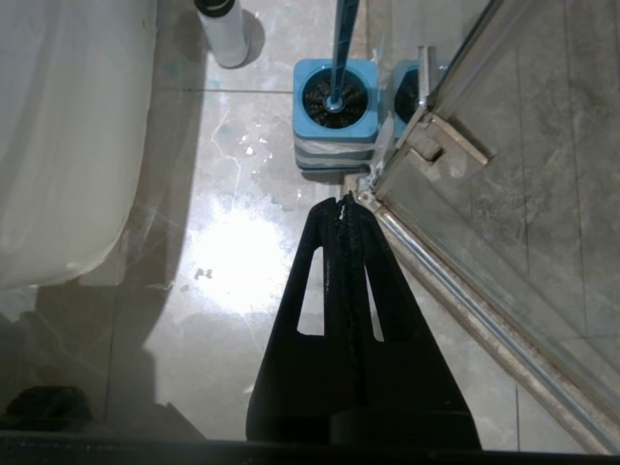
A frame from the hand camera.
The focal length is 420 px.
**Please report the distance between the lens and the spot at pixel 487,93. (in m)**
Measured from the camera, the spot at pixel 487,93 is 0.266 metres away.

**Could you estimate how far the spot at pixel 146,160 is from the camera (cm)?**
The spot at pixel 146,160 appears at a camera distance of 63.7 centimetres.

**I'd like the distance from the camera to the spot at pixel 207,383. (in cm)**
The camera is separated from the spot at pixel 207,383 by 57.3 centimetres.

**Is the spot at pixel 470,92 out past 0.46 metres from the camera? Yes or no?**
No

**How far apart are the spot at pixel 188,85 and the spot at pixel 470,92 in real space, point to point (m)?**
The estimated distance from the spot at pixel 470,92 to the spot at pixel 188,85 is 0.509 metres.

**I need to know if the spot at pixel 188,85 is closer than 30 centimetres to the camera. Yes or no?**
No

